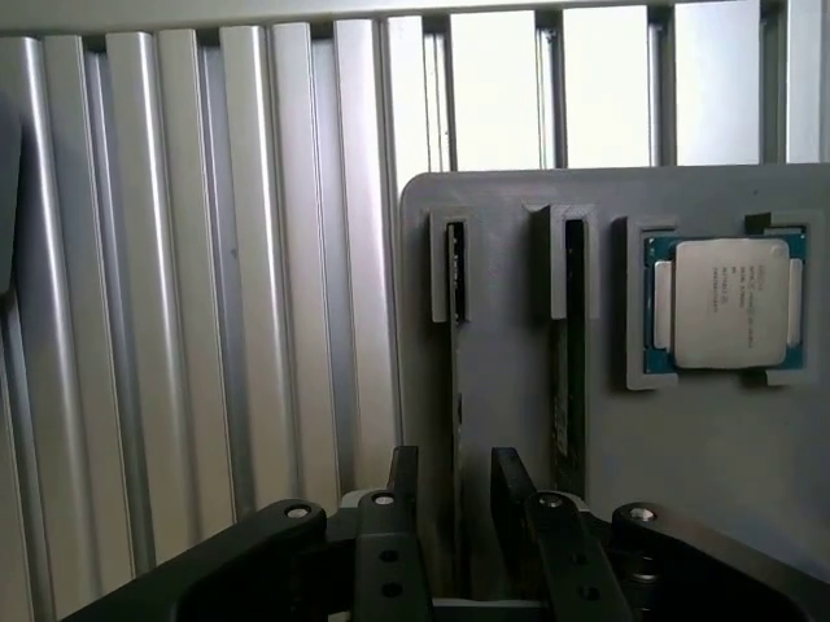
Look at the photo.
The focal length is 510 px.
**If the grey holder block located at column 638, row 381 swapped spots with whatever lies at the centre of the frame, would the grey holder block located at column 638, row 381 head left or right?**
left

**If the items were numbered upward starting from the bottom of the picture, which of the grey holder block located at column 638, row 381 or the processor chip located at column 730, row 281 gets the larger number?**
the processor chip

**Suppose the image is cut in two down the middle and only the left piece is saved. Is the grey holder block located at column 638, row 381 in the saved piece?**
no

